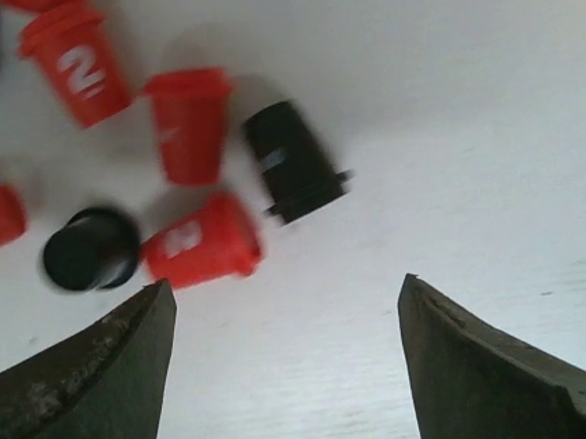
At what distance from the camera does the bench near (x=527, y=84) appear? The distance between the lens and the bench near (x=527, y=84) is 0.228 m.
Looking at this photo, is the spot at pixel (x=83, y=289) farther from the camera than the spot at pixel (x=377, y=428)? nope
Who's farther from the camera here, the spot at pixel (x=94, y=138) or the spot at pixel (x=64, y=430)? As for the spot at pixel (x=94, y=138) and the spot at pixel (x=64, y=430), the farther away is the spot at pixel (x=94, y=138).
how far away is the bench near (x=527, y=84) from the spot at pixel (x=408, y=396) The Euclidean distance from the spot at pixel (x=408, y=396) to the bench near (x=527, y=84) measures 0.145 m.
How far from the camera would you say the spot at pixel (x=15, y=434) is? The spot at pixel (x=15, y=434) sits 0.062 m from the camera.
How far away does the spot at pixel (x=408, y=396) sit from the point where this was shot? From where the picture was taken, the spot at pixel (x=408, y=396) is about 0.251 m away.
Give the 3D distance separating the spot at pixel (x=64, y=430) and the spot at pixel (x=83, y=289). The 3D distance between the spot at pixel (x=64, y=430) and the spot at pixel (x=83, y=289) comes to 0.136 m.
